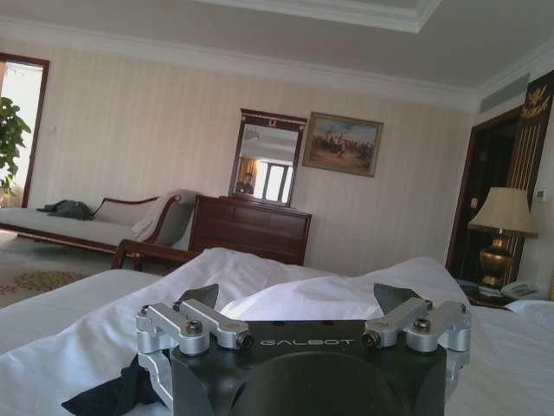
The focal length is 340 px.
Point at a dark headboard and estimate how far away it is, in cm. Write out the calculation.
Position in the image: (266, 231)
Edges: (193, 221), (307, 237)
Span in pixels = √((307 − 193)² + (237 − 221)²) = 115 px
Real span ≈ 113.1 cm
Distance = focal length × real span ÷ span in pixels = 340 × 113.1 ÷ 115 = 334.4 cm
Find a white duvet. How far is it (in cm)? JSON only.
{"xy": [48, 370], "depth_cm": 51.9}
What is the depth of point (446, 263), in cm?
365.4
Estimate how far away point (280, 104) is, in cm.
377.2
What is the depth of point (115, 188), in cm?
386.1
